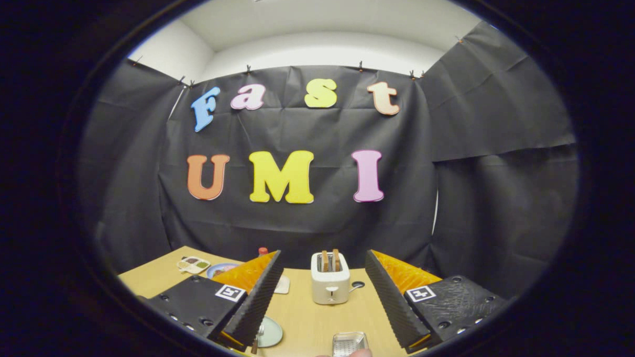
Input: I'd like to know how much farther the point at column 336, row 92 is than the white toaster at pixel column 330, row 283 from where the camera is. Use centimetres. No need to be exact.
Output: 46 centimetres
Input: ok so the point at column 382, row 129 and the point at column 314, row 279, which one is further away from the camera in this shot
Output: The point at column 382, row 129
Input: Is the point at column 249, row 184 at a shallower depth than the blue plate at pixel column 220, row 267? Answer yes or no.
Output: No
